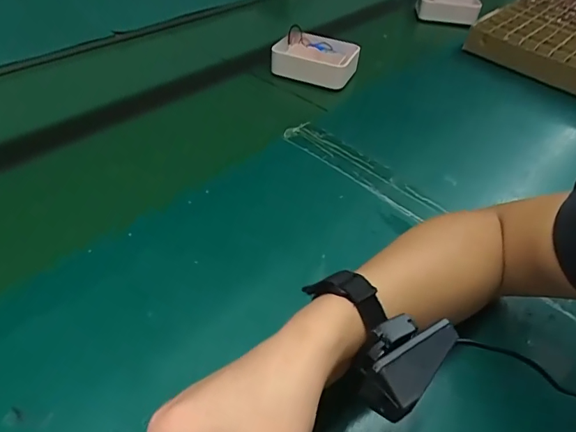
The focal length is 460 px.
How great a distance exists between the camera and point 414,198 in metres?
0.529

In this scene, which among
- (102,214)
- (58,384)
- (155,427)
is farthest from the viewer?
(102,214)

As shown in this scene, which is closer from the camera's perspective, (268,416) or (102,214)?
(268,416)

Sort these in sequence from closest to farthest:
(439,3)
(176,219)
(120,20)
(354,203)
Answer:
(176,219) < (354,203) < (439,3) < (120,20)

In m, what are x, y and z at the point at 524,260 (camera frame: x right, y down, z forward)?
(0.184, 0.035, 0.355)

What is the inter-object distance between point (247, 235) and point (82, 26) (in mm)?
1090

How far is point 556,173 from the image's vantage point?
78.8cm

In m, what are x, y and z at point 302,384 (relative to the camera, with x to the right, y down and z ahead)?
(0.008, 0.090, 0.241)

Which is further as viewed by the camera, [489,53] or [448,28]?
[448,28]

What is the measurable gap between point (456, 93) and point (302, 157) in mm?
466

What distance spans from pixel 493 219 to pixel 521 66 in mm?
530

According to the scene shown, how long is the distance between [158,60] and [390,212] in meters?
0.515

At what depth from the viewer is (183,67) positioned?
81.5 centimetres

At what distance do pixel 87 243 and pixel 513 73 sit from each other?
0.755 metres

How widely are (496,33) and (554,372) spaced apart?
0.584 m

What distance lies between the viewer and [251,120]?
2.171 feet

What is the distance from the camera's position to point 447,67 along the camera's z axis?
0.872 m

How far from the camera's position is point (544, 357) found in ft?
1.344

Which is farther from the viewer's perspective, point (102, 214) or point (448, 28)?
point (448, 28)

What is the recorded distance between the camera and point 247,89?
67.7 centimetres

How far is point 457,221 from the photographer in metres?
0.372

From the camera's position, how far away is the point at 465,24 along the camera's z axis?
3.030ft

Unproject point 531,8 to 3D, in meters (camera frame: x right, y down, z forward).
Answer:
(0.483, -0.413, 0.903)
